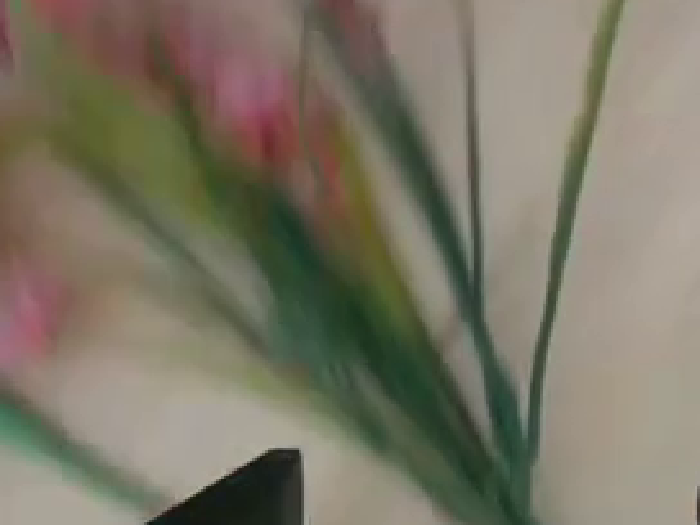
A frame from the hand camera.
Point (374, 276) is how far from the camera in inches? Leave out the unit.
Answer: 8.5
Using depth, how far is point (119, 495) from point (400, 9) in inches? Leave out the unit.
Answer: 5.8
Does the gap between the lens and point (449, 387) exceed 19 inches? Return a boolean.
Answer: False
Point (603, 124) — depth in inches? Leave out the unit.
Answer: 8.4
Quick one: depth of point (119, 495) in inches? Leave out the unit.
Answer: 8.5
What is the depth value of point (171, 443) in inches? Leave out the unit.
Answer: 8.5
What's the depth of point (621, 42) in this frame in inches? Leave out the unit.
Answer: 8.5
